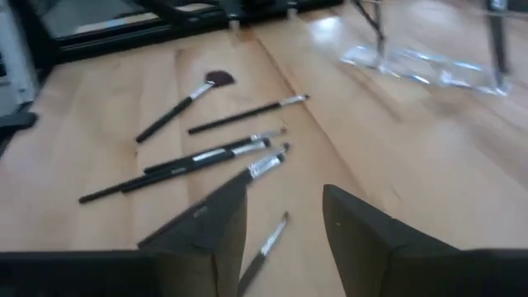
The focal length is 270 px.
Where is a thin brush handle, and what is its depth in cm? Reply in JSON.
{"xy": [163, 120], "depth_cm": 29.6}
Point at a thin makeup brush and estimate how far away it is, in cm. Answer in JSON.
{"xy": [219, 78], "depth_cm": 35.6}
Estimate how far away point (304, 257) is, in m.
0.180
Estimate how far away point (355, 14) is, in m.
0.472
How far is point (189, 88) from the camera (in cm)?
34.7
